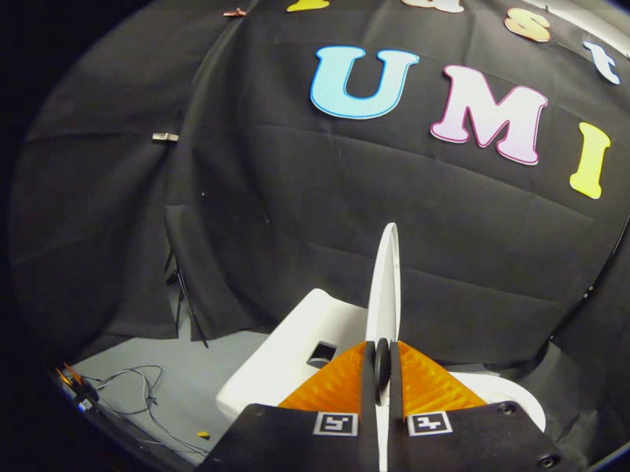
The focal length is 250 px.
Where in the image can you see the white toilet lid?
[385, 285]

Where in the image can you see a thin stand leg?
(188, 306)

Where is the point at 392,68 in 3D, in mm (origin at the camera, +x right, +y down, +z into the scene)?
(204, -643, 635)

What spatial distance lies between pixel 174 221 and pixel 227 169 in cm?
37.7

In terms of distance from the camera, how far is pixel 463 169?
2.200ft

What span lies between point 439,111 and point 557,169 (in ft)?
1.570

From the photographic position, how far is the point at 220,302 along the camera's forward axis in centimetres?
126.6

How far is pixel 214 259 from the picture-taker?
1172 millimetres

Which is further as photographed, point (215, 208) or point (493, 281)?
point (215, 208)

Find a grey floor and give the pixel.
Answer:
(188, 388)

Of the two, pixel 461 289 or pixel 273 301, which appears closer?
pixel 461 289

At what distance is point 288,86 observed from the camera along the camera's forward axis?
76.7 cm

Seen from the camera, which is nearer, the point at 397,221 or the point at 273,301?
the point at 397,221

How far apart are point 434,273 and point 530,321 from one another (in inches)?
21.75

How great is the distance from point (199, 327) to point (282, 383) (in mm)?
1273

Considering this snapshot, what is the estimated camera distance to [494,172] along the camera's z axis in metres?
0.632

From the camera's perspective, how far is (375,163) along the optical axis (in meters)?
0.768

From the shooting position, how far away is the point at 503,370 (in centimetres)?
97.2

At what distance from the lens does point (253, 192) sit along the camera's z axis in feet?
3.151

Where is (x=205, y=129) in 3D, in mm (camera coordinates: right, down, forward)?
(-507, -501, 923)

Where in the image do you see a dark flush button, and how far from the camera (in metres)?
(321, 354), 0.400 metres
